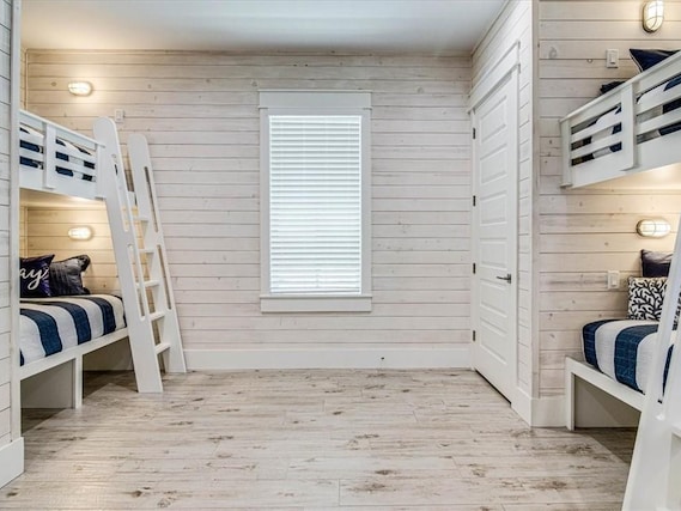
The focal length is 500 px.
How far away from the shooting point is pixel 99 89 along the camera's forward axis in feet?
13.8

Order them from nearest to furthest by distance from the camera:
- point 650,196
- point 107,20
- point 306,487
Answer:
point 306,487 → point 650,196 → point 107,20

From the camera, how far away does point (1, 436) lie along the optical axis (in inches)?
86.0

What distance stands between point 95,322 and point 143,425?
0.94 m

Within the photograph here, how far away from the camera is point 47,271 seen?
3.82 m

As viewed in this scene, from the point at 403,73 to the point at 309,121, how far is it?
90cm

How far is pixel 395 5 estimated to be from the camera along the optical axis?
3.40 meters

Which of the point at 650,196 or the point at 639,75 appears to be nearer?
the point at 639,75

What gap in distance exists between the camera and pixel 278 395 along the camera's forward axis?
3462mm

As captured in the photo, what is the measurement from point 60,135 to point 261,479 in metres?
2.40

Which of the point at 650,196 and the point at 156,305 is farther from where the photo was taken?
the point at 156,305

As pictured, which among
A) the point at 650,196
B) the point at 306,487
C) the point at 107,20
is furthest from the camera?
the point at 107,20

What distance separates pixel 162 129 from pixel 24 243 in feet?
4.85

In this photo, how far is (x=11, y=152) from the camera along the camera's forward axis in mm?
2268

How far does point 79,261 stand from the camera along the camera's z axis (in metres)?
4.04

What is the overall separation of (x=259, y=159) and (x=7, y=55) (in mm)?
2117

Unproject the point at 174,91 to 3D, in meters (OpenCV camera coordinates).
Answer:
(-1.39, -1.37, 4.21)

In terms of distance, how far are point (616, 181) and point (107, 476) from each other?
2844 millimetres

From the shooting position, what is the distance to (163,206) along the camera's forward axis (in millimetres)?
4211

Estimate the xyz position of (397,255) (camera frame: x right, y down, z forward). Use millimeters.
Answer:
(490, 0, 4221)

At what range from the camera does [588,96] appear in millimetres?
2823

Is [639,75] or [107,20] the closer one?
[639,75]

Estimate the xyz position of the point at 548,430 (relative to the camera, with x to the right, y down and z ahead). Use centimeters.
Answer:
(117, 98, 277)
